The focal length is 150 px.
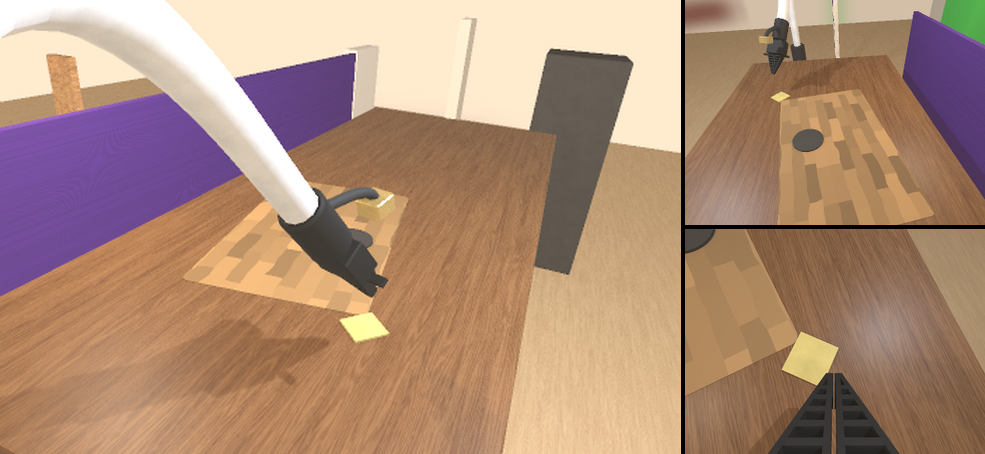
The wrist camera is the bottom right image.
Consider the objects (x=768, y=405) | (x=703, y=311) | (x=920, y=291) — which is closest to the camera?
(x=768, y=405)

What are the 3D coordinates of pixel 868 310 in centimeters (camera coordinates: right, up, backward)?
(4.9, 4.5, -22.5)

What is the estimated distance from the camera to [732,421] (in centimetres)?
18.1

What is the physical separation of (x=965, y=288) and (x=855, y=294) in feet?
4.182

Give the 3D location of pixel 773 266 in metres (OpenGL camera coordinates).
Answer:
(-0.094, 0.113, -0.234)

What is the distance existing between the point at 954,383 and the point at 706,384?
31.8 centimetres

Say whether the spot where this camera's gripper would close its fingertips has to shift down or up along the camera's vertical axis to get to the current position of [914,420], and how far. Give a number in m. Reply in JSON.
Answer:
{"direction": "down", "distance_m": 0.071}

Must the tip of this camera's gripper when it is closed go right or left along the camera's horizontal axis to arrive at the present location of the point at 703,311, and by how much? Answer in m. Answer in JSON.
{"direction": "left", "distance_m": 0.179}

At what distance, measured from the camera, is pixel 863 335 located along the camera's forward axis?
21.5cm

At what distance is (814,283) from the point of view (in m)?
0.231

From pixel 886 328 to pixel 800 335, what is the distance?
0.120 metres

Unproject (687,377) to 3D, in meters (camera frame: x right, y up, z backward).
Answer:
(-0.182, -0.045, -0.189)

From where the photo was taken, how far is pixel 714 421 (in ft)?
0.592

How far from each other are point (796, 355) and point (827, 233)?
0.209 metres

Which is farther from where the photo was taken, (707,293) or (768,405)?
(707,293)

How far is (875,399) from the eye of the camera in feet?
0.642

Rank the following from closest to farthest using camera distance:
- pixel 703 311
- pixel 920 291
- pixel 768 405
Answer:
pixel 768 405
pixel 703 311
pixel 920 291

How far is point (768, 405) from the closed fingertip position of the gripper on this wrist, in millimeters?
121

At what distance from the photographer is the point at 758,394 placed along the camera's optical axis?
0.190 metres

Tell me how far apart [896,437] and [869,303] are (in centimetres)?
18.0

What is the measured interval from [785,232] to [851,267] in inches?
4.89

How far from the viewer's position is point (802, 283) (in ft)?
0.755

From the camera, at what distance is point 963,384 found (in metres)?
0.206

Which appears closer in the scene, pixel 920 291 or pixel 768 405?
pixel 768 405

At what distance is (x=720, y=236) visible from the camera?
0.241 meters

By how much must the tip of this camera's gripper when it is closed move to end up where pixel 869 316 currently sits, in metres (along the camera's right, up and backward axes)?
(0.051, 0.064, -0.109)
